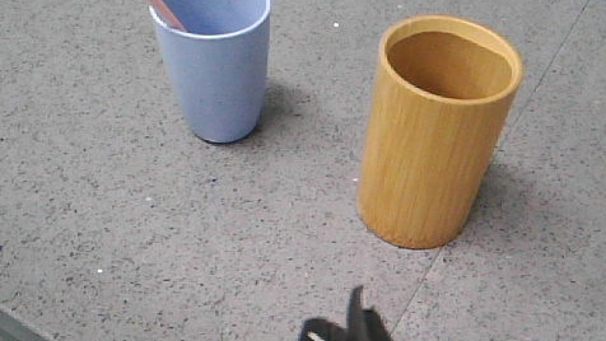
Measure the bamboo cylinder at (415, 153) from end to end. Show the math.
Physical span: about 14.8 cm
Endpoints: (383, 238), (466, 21)
Span in pixels = sqrt((466 - 383)^2 + (238 - 21)^2) = 232 px
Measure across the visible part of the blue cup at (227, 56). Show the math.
Physical span: about 6.8 cm
Endpoints: (163, 56), (266, 56)
Span in pixels = 266 - 163 = 103 px
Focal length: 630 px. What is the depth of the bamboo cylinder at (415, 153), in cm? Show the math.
Distance from the camera = focal length * physical span / span in pixels = 630 * 14.8 / 232 = 40.2 cm
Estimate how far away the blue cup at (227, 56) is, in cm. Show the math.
Distance from the camera = focal length * physical span / span in pixels = 630 * 6.8 / 103 = 41.6 cm
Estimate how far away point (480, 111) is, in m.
0.333
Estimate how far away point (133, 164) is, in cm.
45.8
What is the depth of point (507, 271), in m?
0.418
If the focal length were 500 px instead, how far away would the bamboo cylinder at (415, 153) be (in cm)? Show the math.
Distance from the camera = focal length * physical span / span in pixels = 500 * 14.8 / 232 = 31.9 cm
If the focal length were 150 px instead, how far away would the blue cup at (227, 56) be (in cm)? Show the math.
Distance from the camera = focal length * physical span / span in pixels = 150 * 6.8 / 103 = 9.9 cm
